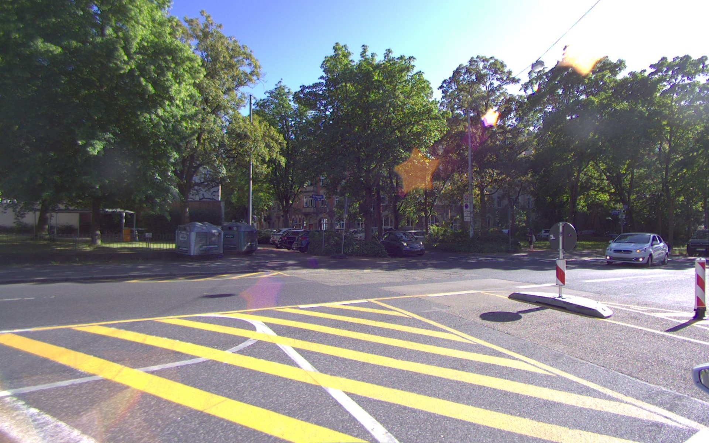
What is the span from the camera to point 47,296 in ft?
25.1

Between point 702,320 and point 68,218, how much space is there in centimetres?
4689

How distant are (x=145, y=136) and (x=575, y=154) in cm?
2861

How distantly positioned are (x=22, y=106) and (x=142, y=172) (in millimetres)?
4940

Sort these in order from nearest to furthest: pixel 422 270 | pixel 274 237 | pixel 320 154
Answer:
pixel 422 270 → pixel 320 154 → pixel 274 237

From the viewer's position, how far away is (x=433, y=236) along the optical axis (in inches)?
1184

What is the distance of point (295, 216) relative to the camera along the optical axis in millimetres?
70046

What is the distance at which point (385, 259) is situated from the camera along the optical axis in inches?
719

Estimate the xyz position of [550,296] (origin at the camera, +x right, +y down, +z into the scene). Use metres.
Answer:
(3.82, 1.38, 7.19)

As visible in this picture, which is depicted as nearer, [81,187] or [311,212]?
[81,187]

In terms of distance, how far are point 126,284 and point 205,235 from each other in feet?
21.6

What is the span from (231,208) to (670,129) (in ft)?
192

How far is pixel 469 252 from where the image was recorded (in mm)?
22184

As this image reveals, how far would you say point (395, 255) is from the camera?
20.5 metres

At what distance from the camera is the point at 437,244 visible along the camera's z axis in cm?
2802

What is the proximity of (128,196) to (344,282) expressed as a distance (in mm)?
11430

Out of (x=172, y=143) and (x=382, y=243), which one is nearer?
(x=172, y=143)

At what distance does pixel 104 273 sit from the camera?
459 inches

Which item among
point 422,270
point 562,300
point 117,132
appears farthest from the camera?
point 117,132

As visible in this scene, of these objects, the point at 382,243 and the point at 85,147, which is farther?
the point at 382,243

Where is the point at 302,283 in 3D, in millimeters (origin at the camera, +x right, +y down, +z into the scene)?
(-1444, 1516, 9623)

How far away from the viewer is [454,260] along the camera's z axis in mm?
17140

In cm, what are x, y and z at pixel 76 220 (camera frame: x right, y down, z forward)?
(-2860, -39, 3701)
